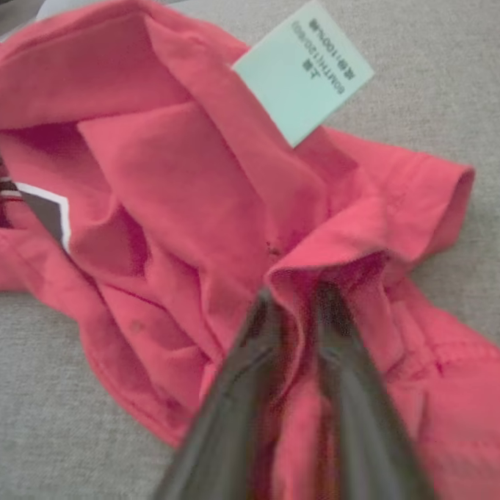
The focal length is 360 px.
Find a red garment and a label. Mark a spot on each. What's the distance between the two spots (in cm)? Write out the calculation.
Red garment: at (193, 212), depth ≈ 10.4 cm
Label: at (304, 69), depth ≈ 10.4 cm
Offset across the image ≈ 5.2 cm
Depth offset = 10.4 − 10.4 = 0.0 cm
Straight-line distance = √(offset across the image² + depth offset²) = √(5.2² + 0.0²) = 5.2 cm
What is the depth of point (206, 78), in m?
0.101
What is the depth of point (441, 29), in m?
0.178
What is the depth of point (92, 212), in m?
0.109
